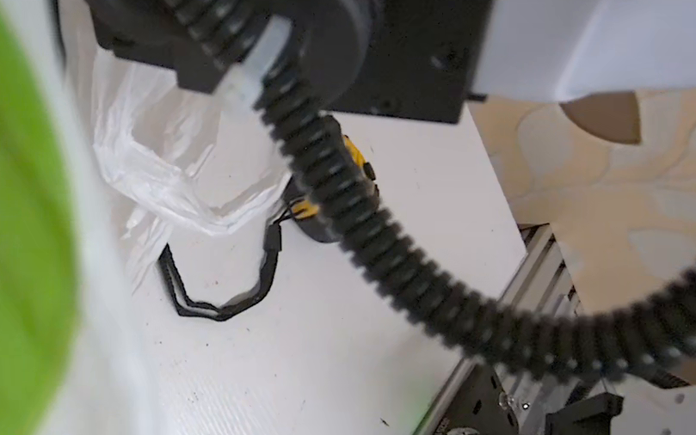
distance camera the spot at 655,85 It's roughly 4.8 inches from the lens.
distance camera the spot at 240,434 It's roughly 12.3 inches from the lens.
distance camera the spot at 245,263 It's roughly 13.6 inches from the lens.
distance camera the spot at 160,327 It's roughly 11.3 inches from the lens.
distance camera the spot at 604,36 It's roughly 4.6 inches from the lens.
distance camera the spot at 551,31 It's roughly 4.5 inches from the lens.
